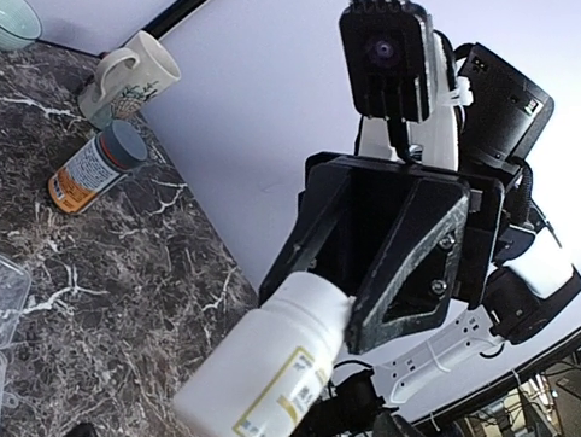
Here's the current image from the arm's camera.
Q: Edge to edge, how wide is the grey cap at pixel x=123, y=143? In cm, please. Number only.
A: 5.0
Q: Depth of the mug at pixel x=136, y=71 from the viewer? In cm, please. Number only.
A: 52.3
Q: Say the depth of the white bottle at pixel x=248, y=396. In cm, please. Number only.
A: 10.3
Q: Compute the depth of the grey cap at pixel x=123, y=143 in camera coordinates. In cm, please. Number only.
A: 38.6
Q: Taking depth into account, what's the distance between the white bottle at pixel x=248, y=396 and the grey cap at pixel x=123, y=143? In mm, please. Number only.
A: 328
